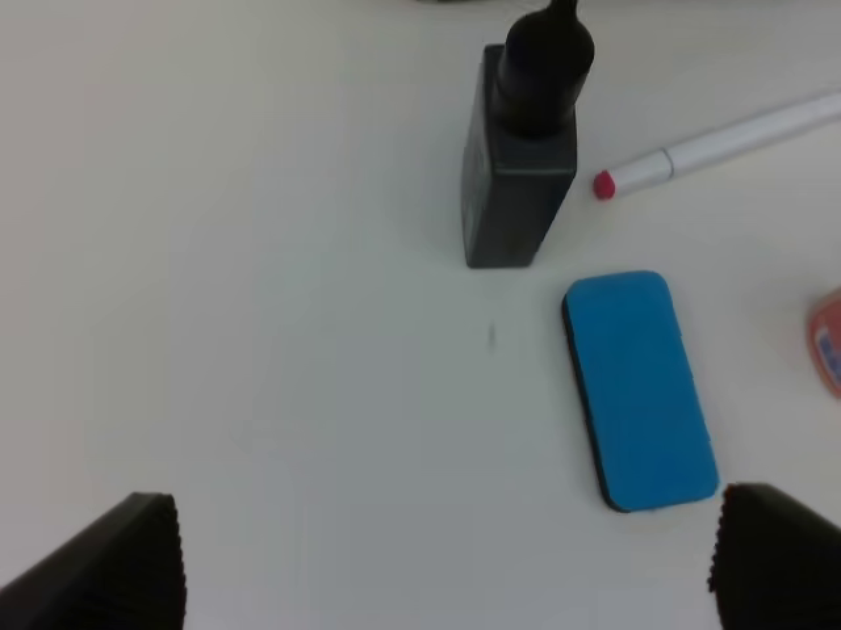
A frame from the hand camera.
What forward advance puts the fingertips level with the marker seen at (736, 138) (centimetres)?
34.9 centimetres

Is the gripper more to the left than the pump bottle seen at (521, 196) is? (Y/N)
Y

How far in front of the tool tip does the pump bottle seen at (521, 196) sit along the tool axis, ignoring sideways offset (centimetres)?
21.7 centimetres

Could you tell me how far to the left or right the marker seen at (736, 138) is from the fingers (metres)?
0.171 metres to the right

